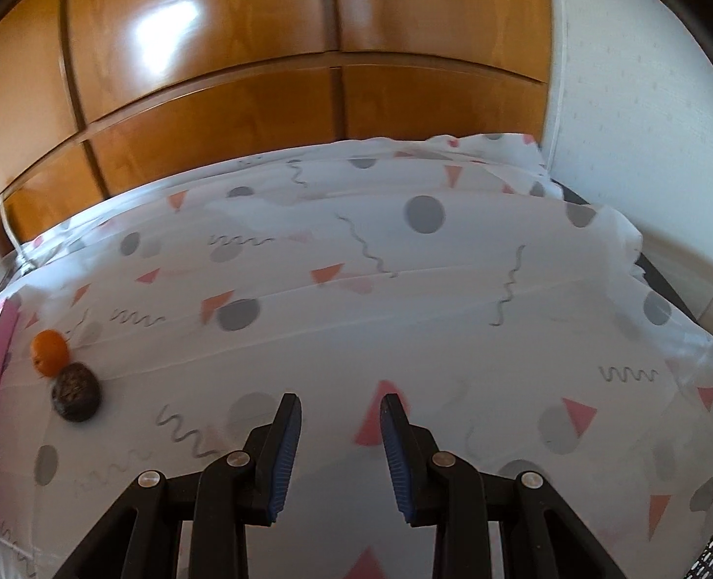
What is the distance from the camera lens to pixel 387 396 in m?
0.110

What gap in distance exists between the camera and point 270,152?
383 millimetres

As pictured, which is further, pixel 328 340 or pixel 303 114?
pixel 303 114

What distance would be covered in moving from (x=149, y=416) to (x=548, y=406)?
228 mm

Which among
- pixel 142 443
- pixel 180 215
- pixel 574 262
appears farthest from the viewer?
pixel 180 215

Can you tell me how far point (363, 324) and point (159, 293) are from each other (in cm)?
17.2

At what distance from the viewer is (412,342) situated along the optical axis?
0.170 metres

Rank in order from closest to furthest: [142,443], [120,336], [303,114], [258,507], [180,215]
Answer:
[258,507]
[142,443]
[120,336]
[180,215]
[303,114]

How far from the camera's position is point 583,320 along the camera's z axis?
0.177 m

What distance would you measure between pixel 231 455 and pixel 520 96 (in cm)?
59.7

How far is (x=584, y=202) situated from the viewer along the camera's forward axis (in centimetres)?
35.5

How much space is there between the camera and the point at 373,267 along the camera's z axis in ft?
0.731

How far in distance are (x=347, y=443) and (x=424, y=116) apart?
447mm

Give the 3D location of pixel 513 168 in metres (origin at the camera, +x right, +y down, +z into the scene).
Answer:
(0.202, -0.160, 0.329)

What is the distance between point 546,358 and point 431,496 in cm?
13.8

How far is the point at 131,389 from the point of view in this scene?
14.3 centimetres

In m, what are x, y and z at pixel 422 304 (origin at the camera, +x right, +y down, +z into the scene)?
(0.043, 0.009, 0.192)

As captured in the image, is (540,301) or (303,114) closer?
(540,301)

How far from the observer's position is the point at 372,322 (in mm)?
181

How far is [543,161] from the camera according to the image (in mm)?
338

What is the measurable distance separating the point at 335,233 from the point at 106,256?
0.867 ft

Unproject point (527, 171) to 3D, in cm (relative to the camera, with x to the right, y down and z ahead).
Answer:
(22.4, -16.0, 32.9)

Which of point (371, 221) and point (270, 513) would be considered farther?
point (371, 221)
